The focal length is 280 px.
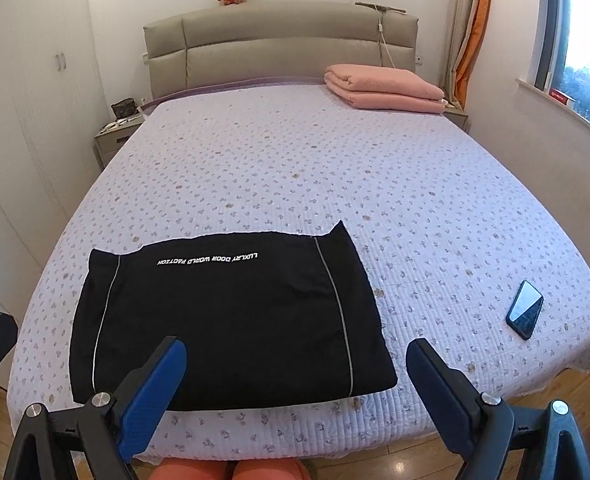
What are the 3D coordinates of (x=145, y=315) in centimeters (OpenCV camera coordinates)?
(-23.1, 11.2, 37.8)

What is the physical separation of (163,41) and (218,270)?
75.55 inches

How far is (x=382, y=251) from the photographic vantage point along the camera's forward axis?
0.598 metres

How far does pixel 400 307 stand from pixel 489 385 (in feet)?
0.774

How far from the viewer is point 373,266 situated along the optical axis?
0.567 meters

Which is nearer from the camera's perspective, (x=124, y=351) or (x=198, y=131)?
(x=124, y=351)

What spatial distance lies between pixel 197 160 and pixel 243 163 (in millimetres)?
182

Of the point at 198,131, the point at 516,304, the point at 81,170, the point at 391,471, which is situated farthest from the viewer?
the point at 81,170

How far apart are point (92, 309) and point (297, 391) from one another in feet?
1.231

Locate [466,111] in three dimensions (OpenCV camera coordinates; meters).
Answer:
(1.426, -1.115, 1.871)

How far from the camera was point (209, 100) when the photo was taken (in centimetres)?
152.6

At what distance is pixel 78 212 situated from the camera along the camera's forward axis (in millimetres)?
752

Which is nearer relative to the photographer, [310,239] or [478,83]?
[310,239]

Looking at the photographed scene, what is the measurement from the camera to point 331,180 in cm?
80.6

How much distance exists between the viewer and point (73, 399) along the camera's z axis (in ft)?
0.997

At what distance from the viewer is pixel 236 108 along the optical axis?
1.363 metres

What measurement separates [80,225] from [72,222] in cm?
6.6

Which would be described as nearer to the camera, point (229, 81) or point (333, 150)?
point (333, 150)

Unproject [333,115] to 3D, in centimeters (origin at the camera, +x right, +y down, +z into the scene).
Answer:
(18.1, -60.0, 125.2)

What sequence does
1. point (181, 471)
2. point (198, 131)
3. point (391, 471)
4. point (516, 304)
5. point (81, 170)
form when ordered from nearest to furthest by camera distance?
1. point (181, 471)
2. point (516, 304)
3. point (391, 471)
4. point (198, 131)
5. point (81, 170)

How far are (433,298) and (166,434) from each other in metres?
0.544

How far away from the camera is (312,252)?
480 mm

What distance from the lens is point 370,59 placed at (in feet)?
5.447
